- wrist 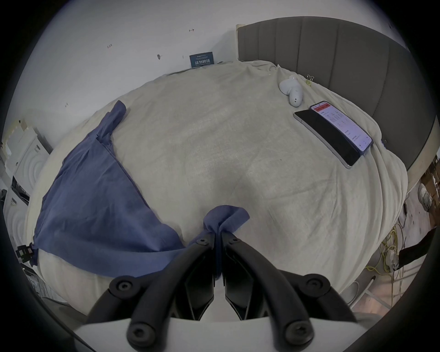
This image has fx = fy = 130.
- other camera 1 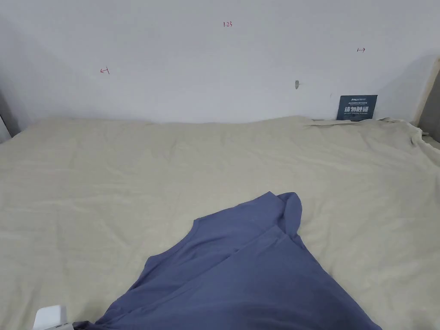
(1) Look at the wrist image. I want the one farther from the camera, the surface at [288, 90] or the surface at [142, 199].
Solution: The surface at [288, 90]
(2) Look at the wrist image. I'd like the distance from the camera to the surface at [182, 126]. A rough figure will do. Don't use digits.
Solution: Twenty-two centimetres
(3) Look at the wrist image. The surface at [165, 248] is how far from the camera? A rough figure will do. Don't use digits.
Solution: Twelve centimetres
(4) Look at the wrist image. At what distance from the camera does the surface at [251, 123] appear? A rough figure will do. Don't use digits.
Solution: Twenty-one centimetres
